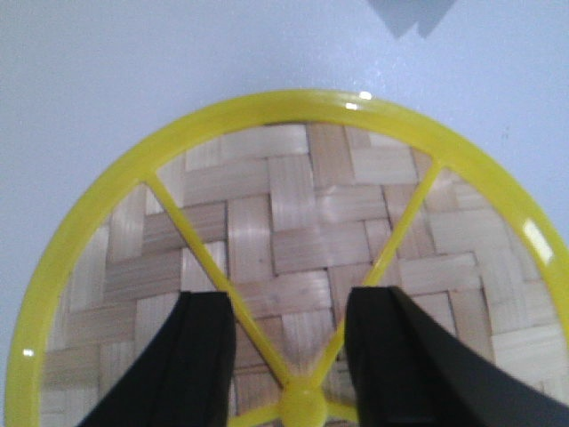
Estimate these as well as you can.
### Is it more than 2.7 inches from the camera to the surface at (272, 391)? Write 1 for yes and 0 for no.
1

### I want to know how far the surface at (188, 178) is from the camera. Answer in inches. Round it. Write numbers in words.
Six inches.

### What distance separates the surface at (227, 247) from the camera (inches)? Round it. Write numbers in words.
Six inches.

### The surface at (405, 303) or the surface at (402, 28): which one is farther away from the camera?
The surface at (402, 28).

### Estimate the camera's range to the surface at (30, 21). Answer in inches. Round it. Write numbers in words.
Fourteen inches.

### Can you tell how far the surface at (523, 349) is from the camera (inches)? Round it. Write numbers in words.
Six inches.

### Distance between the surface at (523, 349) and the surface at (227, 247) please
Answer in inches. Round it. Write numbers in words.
Four inches.

